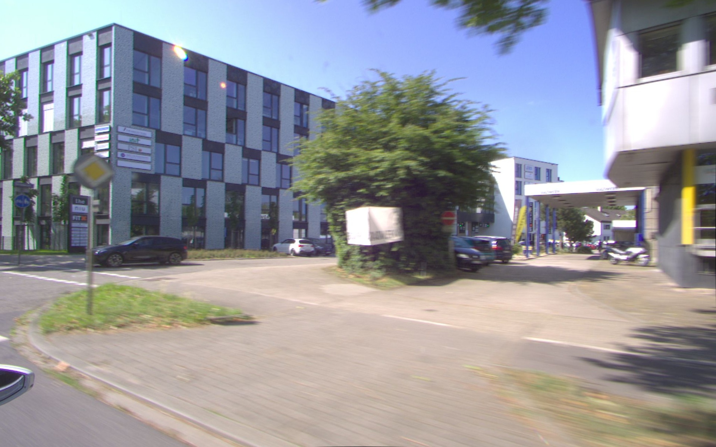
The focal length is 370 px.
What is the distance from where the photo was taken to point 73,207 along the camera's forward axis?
24.5 meters

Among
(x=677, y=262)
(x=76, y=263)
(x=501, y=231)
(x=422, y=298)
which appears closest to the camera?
(x=422, y=298)

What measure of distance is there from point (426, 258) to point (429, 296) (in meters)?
5.26

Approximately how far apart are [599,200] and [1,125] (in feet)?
132

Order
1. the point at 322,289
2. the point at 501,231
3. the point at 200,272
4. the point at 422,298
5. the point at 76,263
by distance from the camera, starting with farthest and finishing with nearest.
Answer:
1. the point at 501,231
2. the point at 76,263
3. the point at 200,272
4. the point at 322,289
5. the point at 422,298

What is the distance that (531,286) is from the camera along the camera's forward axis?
39.1 ft

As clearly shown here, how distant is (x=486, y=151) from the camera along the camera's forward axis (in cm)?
1517

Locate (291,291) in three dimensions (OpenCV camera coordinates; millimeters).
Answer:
(-1821, 1593, 9996)

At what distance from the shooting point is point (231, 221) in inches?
1334

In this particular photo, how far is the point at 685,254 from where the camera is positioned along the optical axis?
10.5 meters

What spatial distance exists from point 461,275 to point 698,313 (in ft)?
24.8

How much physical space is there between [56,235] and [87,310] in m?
34.1

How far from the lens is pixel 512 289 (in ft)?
36.0

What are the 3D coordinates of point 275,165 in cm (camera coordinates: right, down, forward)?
(-916, -685, 4045)

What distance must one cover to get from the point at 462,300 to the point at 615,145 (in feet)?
24.3

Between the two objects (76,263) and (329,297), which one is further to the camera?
(76,263)

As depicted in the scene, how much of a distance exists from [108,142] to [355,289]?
29440 millimetres

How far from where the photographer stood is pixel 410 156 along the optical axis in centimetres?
1313

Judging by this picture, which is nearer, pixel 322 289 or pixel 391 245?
pixel 322 289

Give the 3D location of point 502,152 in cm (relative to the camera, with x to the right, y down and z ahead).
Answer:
(557, -292, 1422)

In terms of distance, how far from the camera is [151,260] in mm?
18032

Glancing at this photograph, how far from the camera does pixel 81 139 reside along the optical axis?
31.6 m

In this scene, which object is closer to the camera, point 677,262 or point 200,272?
point 677,262
